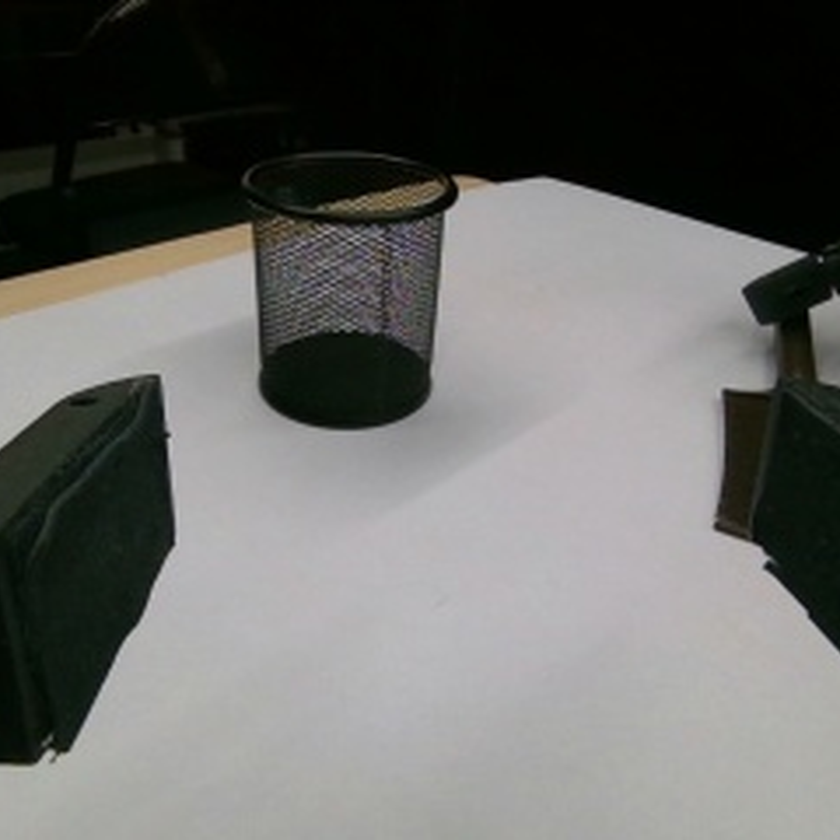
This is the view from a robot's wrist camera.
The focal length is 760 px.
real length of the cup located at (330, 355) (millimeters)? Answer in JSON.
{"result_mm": 127}
